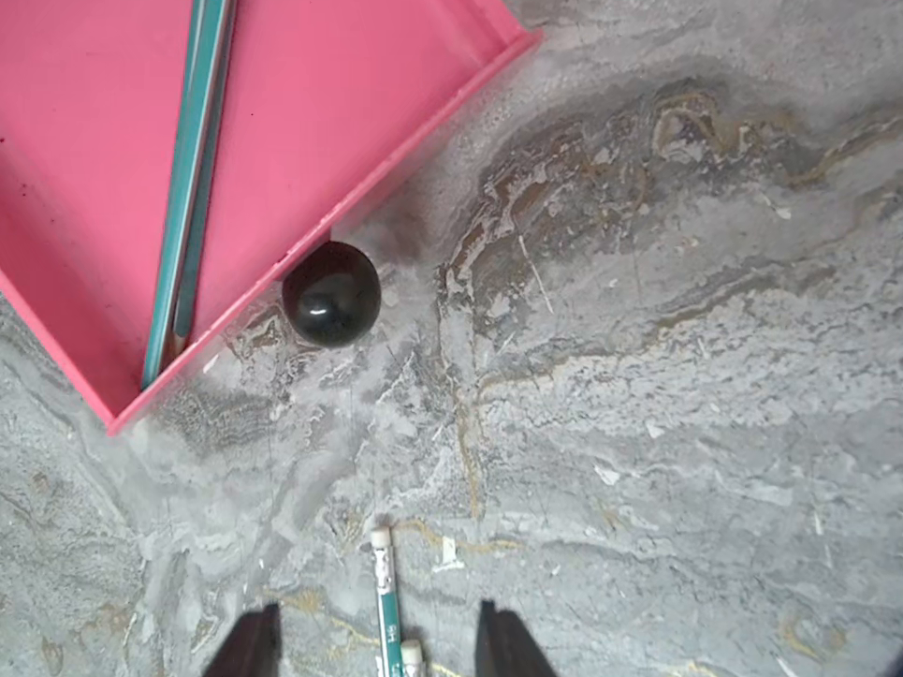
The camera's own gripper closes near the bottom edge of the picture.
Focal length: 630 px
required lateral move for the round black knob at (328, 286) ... Left
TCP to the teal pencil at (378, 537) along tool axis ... 10 centimetres
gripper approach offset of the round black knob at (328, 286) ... 10 centimetres
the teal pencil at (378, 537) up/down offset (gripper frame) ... Down 9 centimetres
